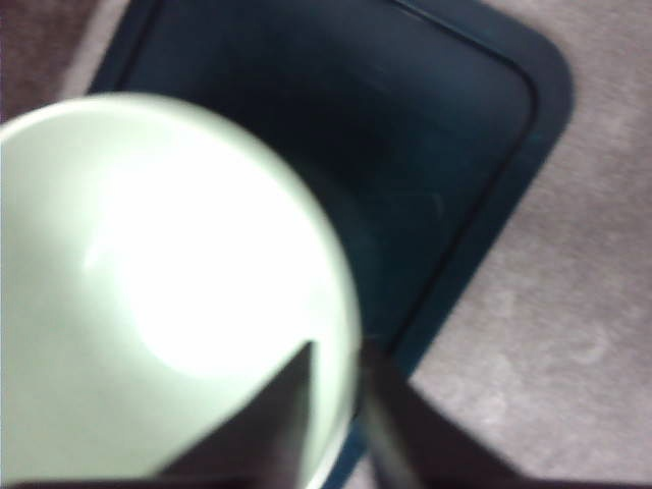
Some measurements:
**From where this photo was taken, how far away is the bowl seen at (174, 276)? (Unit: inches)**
7

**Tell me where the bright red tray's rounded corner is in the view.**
The tray is dark blue rather than red, and its rounded corner is at the upper right.

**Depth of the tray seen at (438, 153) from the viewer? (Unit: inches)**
6

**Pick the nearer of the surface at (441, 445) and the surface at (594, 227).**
surface at (441, 445)

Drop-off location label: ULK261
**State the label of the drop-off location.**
ULK261

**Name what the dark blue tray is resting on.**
a mottled grey-brown surface

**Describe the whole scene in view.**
A pale green, rounded dish like a bowl fills the left side, with a bright glare inside it. Behind it is a dark blue tray with rounded corners, resting on a mottled grey-brown surface. Blurry dark gripper fingers show at the bottom edge.

